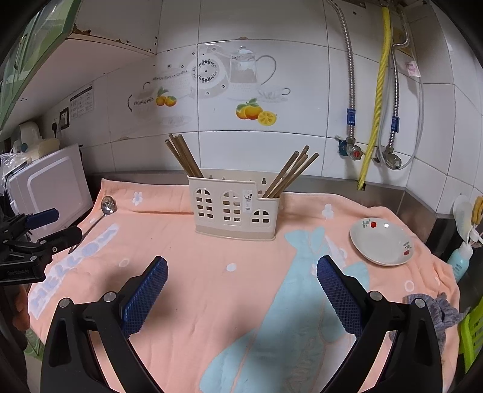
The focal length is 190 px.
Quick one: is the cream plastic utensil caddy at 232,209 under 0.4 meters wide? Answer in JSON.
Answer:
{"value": true}
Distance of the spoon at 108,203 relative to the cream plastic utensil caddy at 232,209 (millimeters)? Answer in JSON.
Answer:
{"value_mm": 439}
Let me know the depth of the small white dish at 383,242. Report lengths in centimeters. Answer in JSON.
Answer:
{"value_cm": 36.9}
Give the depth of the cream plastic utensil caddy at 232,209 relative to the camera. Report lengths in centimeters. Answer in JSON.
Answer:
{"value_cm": 38.8}
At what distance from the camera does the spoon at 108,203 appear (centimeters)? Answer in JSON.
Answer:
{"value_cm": 50.5}
